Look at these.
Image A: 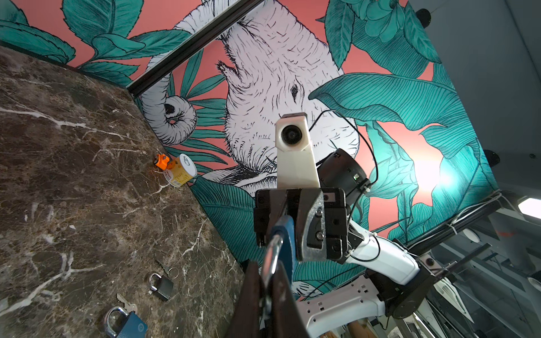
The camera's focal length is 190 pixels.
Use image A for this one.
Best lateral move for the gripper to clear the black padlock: right.
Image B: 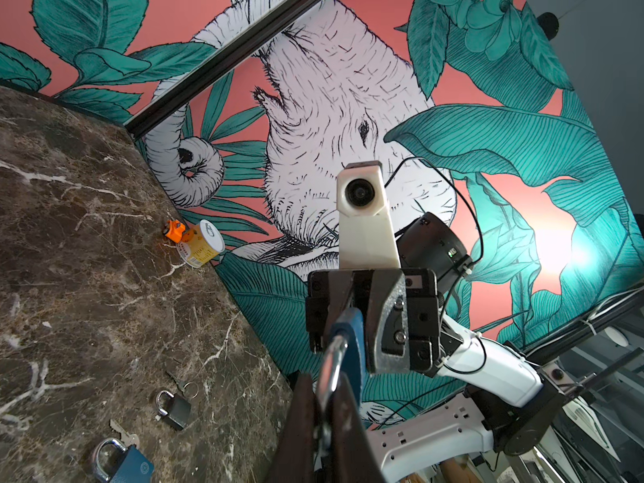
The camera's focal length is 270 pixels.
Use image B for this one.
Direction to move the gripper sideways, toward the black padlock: left.
